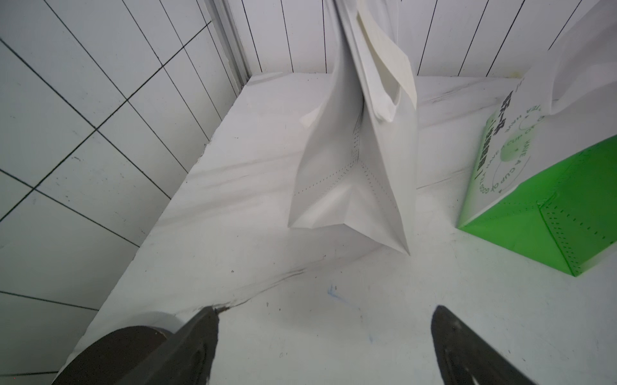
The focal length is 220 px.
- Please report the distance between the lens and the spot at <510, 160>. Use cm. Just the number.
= 20.6
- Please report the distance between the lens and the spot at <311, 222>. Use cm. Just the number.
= 25.5
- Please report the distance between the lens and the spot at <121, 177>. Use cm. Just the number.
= 29.0
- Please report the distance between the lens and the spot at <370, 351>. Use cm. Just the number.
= 19.1
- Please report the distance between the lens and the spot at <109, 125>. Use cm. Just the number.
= 27.1
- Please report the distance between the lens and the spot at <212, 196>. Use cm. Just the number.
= 29.5
